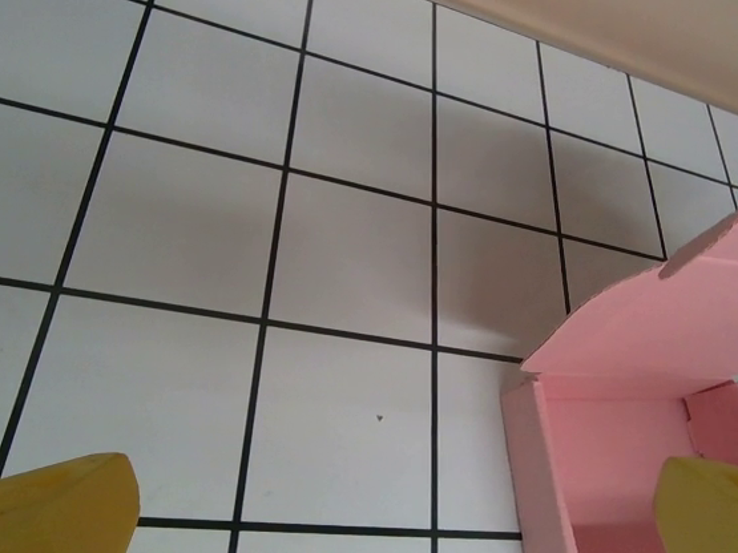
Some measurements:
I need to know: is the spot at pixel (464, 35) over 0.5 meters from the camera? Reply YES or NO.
NO
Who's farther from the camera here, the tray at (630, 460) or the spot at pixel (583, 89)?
My answer is the spot at pixel (583, 89).
